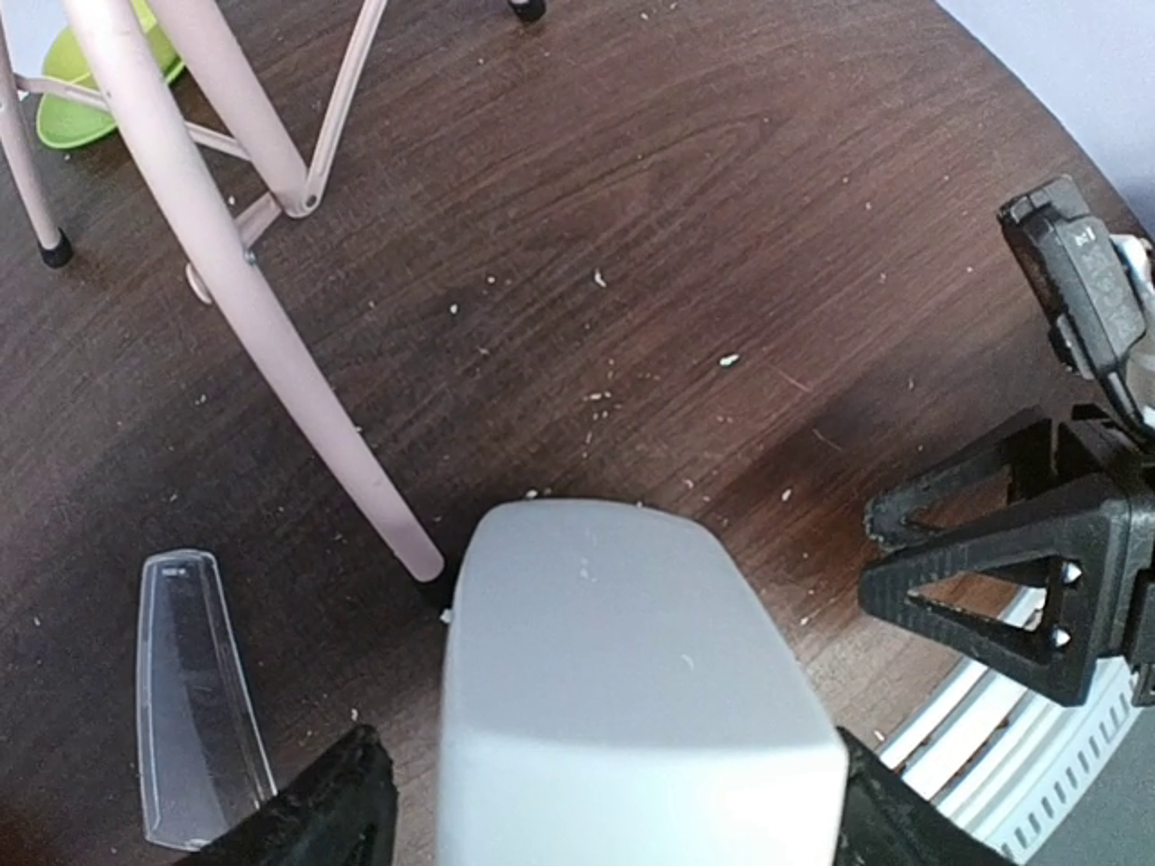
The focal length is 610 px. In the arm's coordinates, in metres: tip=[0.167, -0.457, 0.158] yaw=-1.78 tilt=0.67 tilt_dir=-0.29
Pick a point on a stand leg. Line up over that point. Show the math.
Stand leg: pixel (163, 148)
Where the gripper would land: (599, 766)
Gap right in the image ≈ -0.087 m
Gap up in the image ≈ 0.107 m
Image right, in the arm's axes = (cos(yaw), sin(yaw)) = (cos(-1.78), sin(-1.78)) = (-0.208, -0.978)
Image up, in the arm's axes = (-sin(yaw), cos(yaw)) = (0.978, -0.208)
Move = gap right × image right + gap up × image up = -0.087 × (-0.208, -0.978) + 0.107 × (0.978, -0.208) = (0.123, 0.063) m
New position = tip + move = (0.167, -0.457) + (0.123, 0.063) = (0.290, -0.394) m
Length of the move = √(0.123² + 0.063²) = 0.138 m
Lined up already (within 0.02 m)? 0.138 ≥ 0.02, so no
